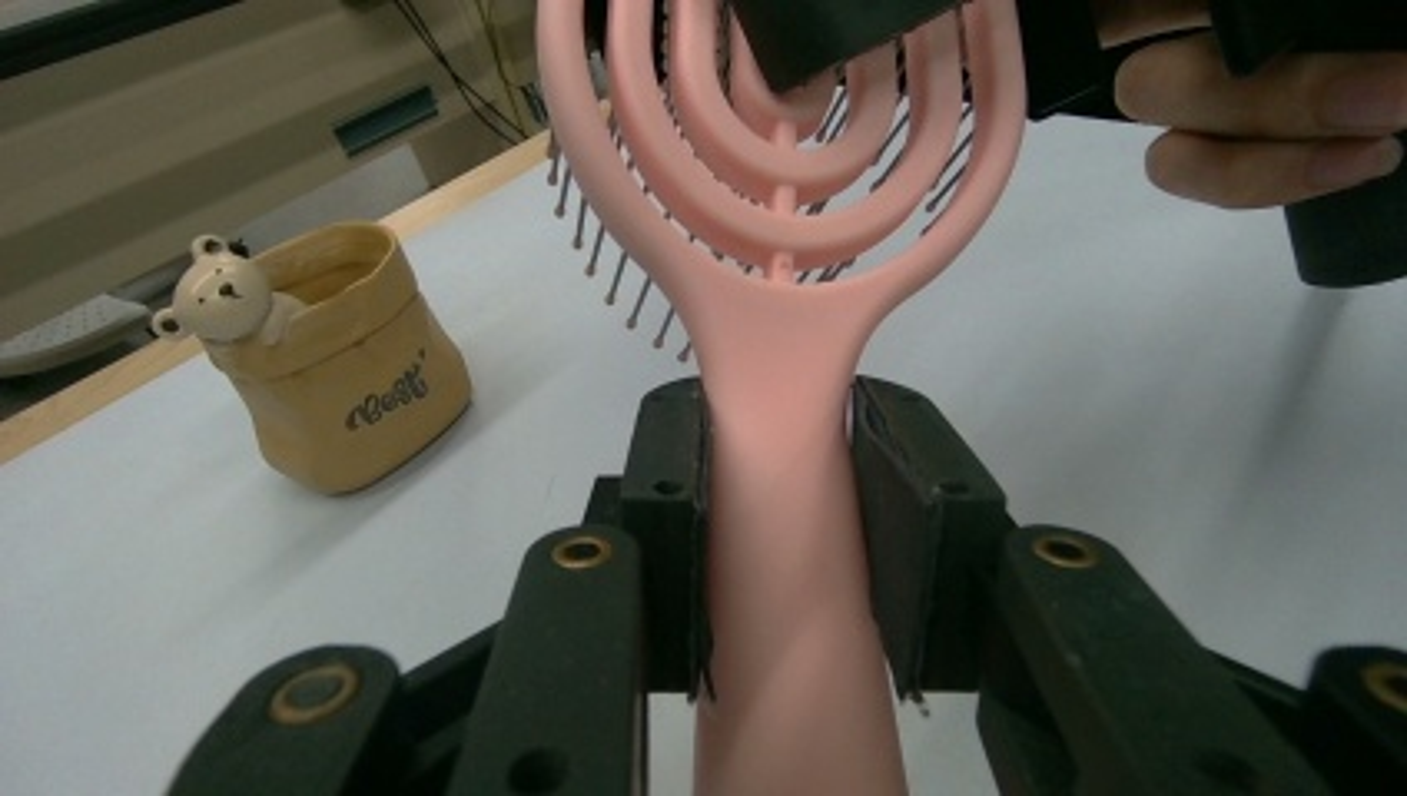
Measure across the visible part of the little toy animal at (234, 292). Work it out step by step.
Physical size: about 2.8 cm
Edge pixels: (202, 337), (255, 265)
Size in pixels = sqrt((255 - 202)^2 + (337 - 265)^2) = 89 px
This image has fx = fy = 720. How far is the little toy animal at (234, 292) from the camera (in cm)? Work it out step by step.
Distance from the camera = focal length * physical size / size in pixels = 720 * 2.8 / 89 = 22.7 cm
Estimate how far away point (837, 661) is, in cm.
7.9
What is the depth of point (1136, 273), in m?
0.299
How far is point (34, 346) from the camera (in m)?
1.564
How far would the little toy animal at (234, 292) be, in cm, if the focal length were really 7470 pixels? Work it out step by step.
Distance from the camera = focal length * physical size / size in pixels = 7470 * 2.8 / 89 = 235.0 cm
